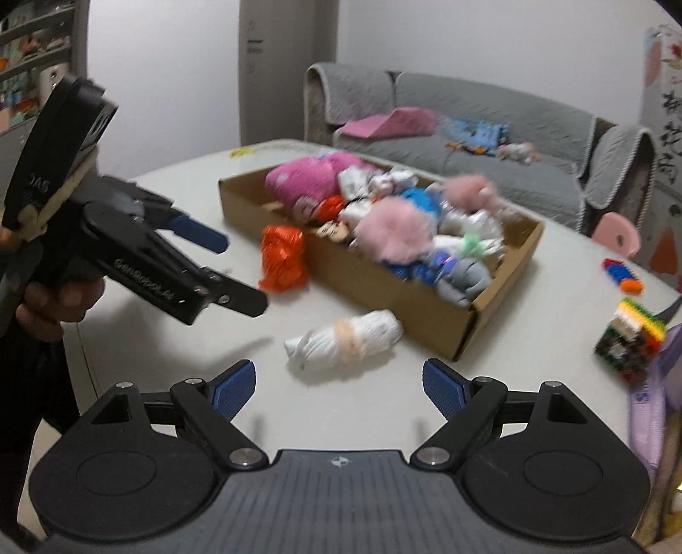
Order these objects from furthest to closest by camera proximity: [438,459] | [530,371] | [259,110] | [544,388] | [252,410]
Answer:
[259,110]
[530,371]
[252,410]
[544,388]
[438,459]

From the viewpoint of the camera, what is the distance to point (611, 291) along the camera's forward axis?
28.6cm

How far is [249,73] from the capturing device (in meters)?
1.520

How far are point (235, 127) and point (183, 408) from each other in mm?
1882

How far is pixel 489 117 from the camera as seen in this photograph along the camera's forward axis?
1.339 metres

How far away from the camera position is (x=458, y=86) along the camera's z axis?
4.567 ft

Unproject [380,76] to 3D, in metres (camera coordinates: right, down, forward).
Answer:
(0.226, -1.218, 1.502)

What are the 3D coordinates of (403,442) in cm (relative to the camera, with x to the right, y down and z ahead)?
(3.5, 8.4, 15.9)

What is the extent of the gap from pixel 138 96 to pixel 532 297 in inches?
66.19

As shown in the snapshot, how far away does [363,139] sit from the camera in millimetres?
1312

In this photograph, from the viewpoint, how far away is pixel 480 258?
0.260 metres

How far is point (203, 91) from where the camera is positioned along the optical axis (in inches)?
51.96

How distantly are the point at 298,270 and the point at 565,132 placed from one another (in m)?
1.602

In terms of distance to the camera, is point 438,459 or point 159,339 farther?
point 159,339

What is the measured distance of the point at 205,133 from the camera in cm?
146.1

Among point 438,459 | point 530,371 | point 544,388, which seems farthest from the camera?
point 530,371

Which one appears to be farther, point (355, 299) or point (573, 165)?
point (573, 165)

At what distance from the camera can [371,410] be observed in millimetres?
176

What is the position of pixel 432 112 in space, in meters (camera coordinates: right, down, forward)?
(0.434, -0.836, 1.278)

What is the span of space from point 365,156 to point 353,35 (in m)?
1.225

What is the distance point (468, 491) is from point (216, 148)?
6.147ft

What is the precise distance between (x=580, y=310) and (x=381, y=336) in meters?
0.227

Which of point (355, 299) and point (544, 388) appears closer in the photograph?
point (544, 388)
